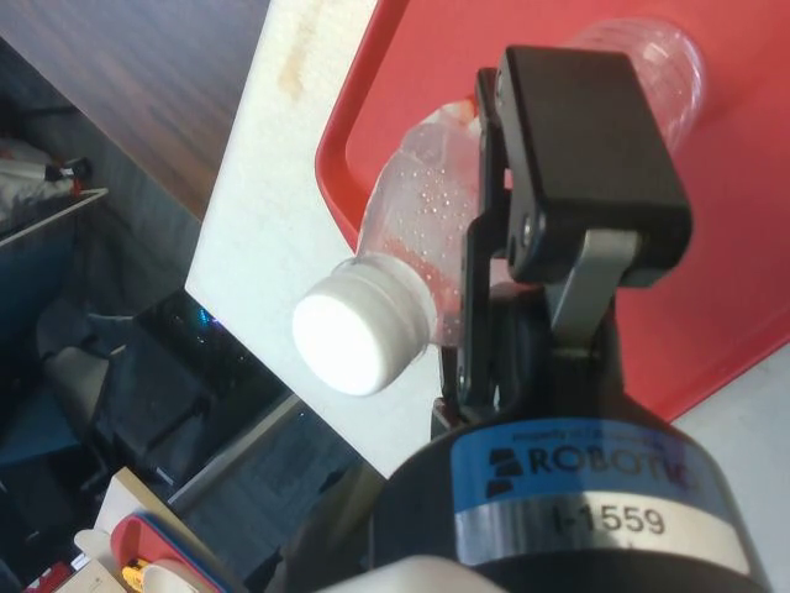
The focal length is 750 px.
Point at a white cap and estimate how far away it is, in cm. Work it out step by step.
Position in the image: (361, 324)
Edges: (310, 368), (420, 280)
Apparent size = √((420 - 310)² + (368 - 280)²) = 141 px
True size ≈ 3.7 cm
Distance from the camera = focal length × true size / apparent size = 750 × 3.7 / 141 = 19.7 cm
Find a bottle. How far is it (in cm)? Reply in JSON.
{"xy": [388, 303], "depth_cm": 18.9}
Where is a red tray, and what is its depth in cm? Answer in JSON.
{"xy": [695, 330], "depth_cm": 39.2}
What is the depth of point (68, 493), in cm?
258.9
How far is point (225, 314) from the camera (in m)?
0.65
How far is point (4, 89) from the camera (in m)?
2.14
